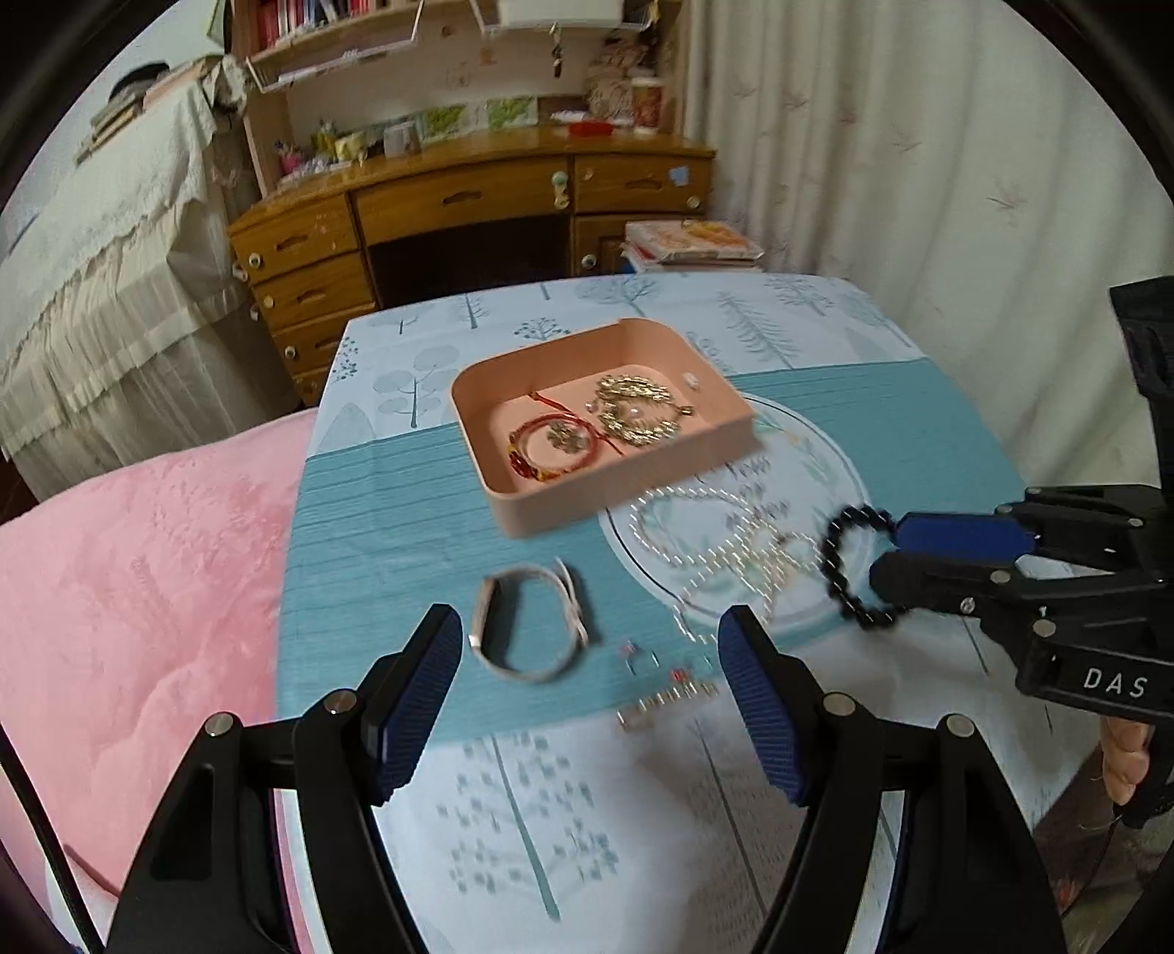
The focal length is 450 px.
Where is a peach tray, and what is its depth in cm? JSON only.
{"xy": [491, 392], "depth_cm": 33.2}
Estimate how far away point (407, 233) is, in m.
0.845
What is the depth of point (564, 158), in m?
0.778
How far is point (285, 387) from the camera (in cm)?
112.6
